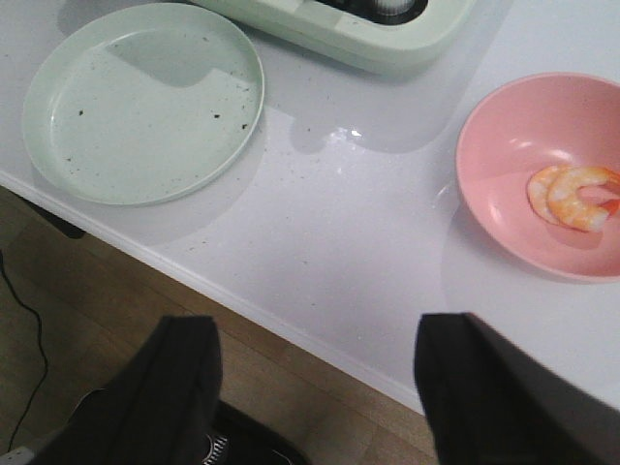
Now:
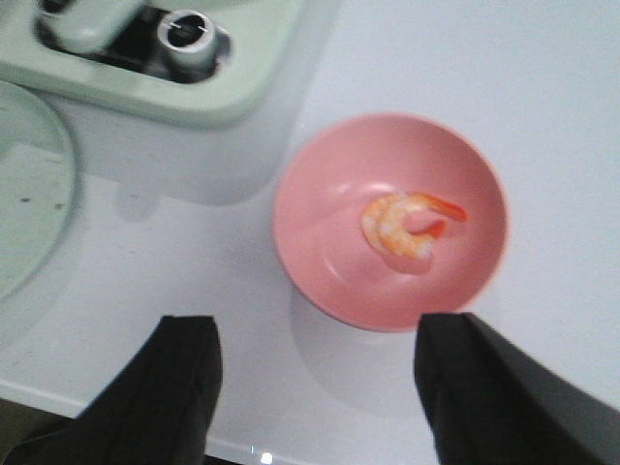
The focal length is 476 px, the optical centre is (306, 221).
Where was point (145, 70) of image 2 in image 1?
[347, 9]
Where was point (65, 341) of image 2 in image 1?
[232, 242]
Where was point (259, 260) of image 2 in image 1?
[416, 205]
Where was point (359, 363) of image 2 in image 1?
[507, 320]
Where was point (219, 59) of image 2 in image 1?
[419, 8]
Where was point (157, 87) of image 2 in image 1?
[359, 26]
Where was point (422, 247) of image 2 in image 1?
[596, 218]
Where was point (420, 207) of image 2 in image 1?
[598, 179]
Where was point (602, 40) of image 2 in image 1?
out of view
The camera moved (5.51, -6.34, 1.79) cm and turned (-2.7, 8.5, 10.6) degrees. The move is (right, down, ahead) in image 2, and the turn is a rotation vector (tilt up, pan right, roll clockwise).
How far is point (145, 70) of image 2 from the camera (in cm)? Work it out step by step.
Match in image 1: (347, 9)
Lens distortion: small
Without the rotation = (347, 9) rotated by (2.7, -8.5, -10.6) degrees = (234, -17)
Disparity in x = 234 - 145 = 89 px
Pixels from centre = 234 - 306 = -72 px
Depth = (focal length × move right - pixels from centre × move ahead) / disparity = (476 × 5.51 - (-72) × 1.79) / 89 = (2622.76 - (-128.88)) / 89 = 2751.64 / 89 = 30.9 cm
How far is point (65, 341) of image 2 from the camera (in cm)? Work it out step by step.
Match in image 1: (232, 242)
Lens distortion: small
Without the rotation = (232, 242) rotated by (2.7, -8.5, -10.6) degrees = (161, 240)
Disparity in y = 240 - 341 = -101 px
Pixels from centre = 240 - 221 = 19 px
Depth = (focal length × move down - pixels from centre × move ahead) / disparity = (476 × (-6.34) - 19 × 1.79) / (-101) = (-3017.84 - 34.01) / (-101) = -3051.85 / (-101) = 30.2 cm
